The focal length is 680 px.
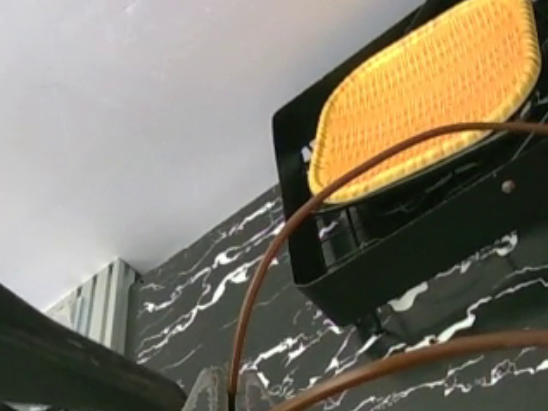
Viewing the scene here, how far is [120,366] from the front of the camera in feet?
0.53

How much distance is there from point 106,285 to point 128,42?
297 mm

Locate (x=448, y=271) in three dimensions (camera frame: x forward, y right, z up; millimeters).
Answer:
(488, 124, -48)

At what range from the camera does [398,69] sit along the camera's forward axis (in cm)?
63.3

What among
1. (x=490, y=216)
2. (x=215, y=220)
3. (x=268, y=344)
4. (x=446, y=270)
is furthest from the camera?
(x=215, y=220)

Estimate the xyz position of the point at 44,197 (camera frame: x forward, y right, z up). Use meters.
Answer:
(0.784, -0.268, 0.009)

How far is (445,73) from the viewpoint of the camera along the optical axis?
23.05 inches

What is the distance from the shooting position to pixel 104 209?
2.624 feet

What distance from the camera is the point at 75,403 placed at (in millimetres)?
175

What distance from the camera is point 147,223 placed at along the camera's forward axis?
32.09 inches

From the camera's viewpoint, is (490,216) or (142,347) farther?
(142,347)

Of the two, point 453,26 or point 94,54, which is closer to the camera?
point 453,26

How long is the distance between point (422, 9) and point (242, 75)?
0.606 ft

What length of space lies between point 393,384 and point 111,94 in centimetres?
43.2

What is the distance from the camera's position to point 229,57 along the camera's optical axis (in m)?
0.70

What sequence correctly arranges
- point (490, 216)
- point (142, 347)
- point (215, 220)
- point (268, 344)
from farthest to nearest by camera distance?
point (215, 220), point (142, 347), point (268, 344), point (490, 216)

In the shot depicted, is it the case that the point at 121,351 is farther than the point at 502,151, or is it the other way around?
the point at 121,351

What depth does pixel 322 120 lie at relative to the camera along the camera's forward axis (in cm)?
64.3

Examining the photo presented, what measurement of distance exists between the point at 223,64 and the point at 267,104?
0.206 ft

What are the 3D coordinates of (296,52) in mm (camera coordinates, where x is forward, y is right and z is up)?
(702, 21, 150)

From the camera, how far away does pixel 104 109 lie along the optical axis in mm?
725

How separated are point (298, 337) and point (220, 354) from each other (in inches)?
3.41

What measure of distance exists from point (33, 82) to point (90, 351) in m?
0.60
